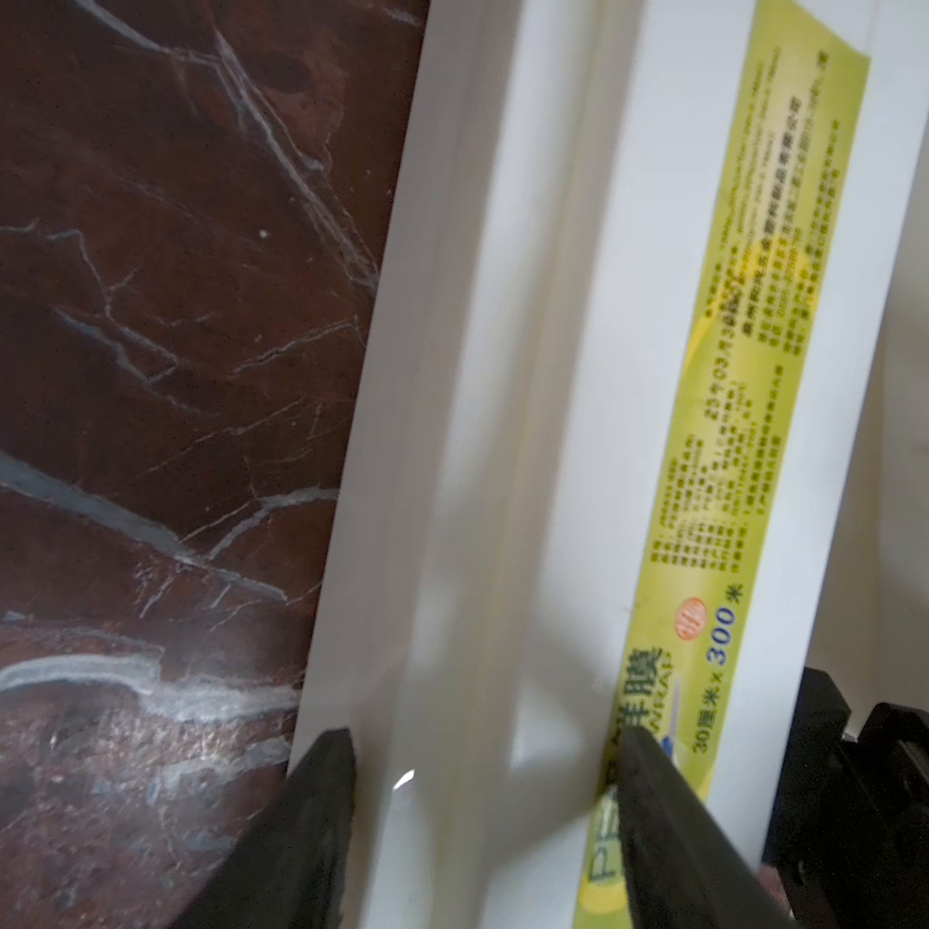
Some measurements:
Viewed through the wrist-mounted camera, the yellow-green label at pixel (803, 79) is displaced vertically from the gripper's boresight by 10.2 centimeters up.
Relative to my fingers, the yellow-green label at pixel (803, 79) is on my right.
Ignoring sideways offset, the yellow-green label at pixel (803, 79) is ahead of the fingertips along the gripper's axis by 4.0 centimeters.
